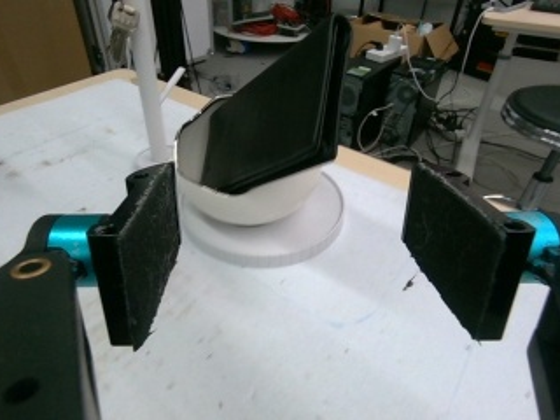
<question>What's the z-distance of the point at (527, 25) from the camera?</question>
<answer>Roughly 127.3 centimeters</answer>
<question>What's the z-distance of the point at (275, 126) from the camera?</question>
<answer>Roughly 25.4 centimeters</answer>
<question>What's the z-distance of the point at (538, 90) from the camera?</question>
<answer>Roughly 100.1 centimeters</answer>
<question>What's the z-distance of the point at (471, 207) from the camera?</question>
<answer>Roughly 8.4 centimeters</answer>
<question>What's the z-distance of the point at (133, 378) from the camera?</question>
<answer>Roughly 25.4 centimeters</answer>
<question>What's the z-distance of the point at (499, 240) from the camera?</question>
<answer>Roughly 7.5 centimeters</answer>
